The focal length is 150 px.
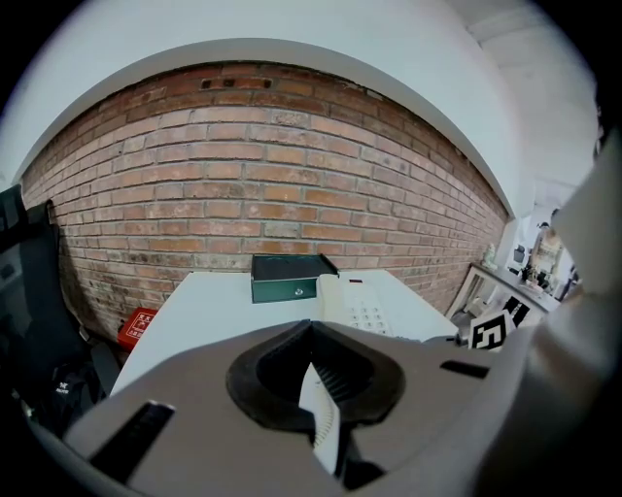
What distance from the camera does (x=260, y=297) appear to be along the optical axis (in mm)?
360

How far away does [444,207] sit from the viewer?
622 mm

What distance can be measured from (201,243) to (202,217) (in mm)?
86

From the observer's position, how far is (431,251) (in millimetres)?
709

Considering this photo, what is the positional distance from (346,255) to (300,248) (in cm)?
18.6

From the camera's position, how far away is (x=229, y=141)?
34.0 cm

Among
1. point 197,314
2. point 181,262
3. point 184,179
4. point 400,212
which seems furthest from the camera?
point 400,212

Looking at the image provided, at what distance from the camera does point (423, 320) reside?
0.342 metres

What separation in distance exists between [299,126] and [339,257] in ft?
1.554

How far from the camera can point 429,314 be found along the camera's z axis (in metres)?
0.363

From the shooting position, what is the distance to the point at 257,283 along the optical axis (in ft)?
1.124

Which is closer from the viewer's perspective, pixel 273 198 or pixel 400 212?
pixel 273 198

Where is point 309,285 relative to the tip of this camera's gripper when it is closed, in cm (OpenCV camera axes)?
(-1.3, 4.9, 28.5)

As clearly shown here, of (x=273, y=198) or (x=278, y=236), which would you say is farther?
(x=278, y=236)

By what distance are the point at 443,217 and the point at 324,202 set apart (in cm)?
71.5

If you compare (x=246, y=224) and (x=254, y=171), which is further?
(x=246, y=224)

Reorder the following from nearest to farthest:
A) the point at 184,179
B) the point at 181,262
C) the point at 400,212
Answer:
the point at 184,179
the point at 181,262
the point at 400,212

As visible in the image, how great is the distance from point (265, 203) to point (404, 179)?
0.549 m

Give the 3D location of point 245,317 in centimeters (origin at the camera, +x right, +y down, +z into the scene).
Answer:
(-15.6, 16.5, 31.2)

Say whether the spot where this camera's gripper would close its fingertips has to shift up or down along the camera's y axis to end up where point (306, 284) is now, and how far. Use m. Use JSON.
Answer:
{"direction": "down", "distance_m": 0.045}

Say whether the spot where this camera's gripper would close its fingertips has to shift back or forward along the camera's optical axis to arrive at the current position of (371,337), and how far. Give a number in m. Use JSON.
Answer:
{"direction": "back", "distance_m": 0.032}

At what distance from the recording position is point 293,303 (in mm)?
386

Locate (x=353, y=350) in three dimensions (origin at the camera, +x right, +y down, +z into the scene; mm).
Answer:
(22, 53, 66)

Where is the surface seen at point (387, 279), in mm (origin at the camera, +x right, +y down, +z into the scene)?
(318, 128, 568)

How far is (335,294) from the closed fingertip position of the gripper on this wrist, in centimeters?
20.8

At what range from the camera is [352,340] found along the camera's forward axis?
75 mm

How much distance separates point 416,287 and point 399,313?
22.35 inches
